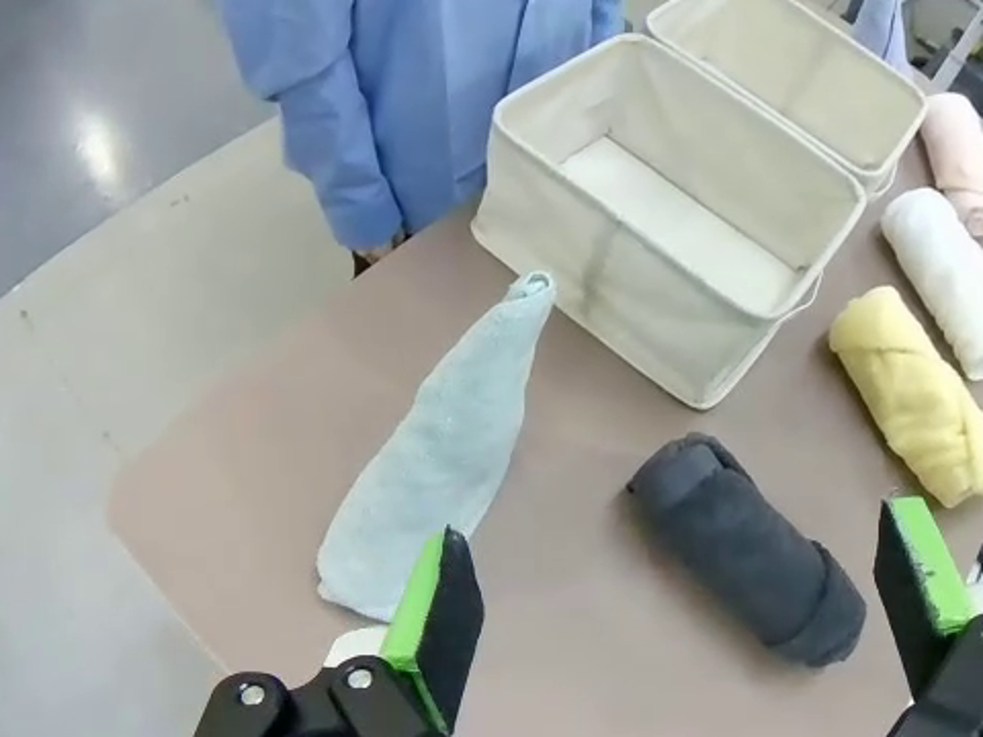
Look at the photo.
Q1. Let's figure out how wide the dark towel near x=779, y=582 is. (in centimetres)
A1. About 7.4 centimetres

